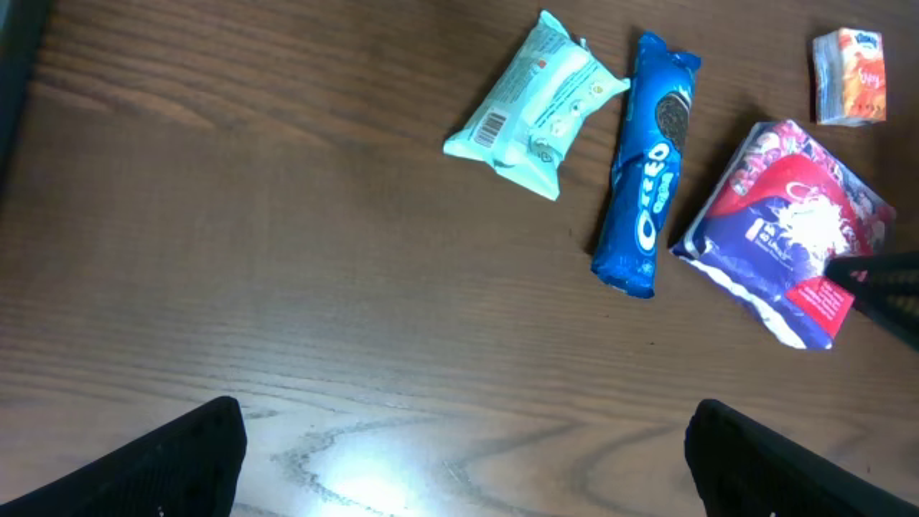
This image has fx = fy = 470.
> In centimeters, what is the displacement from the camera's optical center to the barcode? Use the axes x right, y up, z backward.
(1.8, 8.6, -31.0)
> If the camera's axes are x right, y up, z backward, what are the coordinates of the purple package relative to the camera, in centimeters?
(23.4, 3.2, -32.7)
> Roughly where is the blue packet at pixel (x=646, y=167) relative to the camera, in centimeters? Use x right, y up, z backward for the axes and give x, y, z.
(13.1, 6.7, -33.4)
